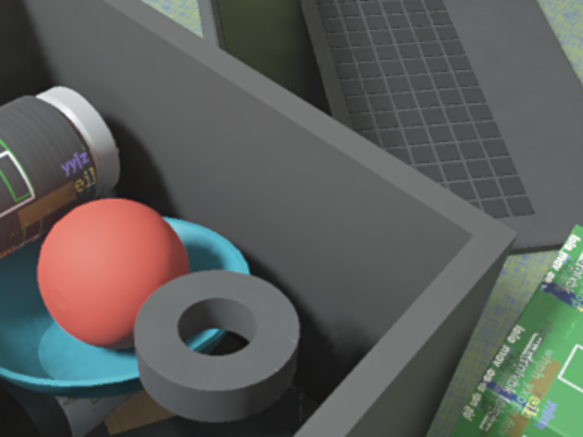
> How much deeper does the laptop @ [423, 74] sit in the image than the point at [204, 193]? Round it.
24cm
> distance from the laptop @ [423, 74] to the point at [480, 99]? Round it.
5cm
> So how far is the point at [158, 181] from the point at [429, 130]? Round it.
25cm
> For this image, determine the depth of the point at [480, 99]. Round it.
66cm
> how far is the point at [204, 193] from the point at [474, 365] in real life
Round it.
22cm
> If I'm looking through this camera, how far away is the point at [370, 81]? Round it.
67cm
